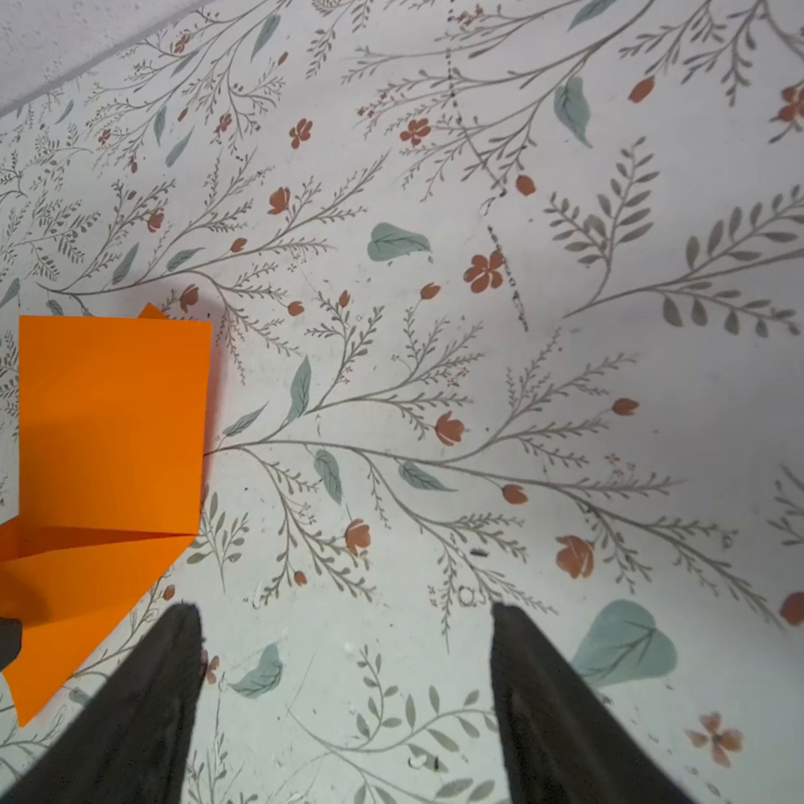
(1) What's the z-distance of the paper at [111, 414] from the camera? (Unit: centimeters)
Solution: 23.7 cm
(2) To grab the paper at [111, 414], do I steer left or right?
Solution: left
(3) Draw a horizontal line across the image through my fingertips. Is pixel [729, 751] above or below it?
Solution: below
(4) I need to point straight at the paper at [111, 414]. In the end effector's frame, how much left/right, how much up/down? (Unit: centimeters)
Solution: left by 11.1 cm / down by 4.4 cm
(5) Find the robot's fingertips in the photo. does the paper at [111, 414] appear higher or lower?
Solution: higher
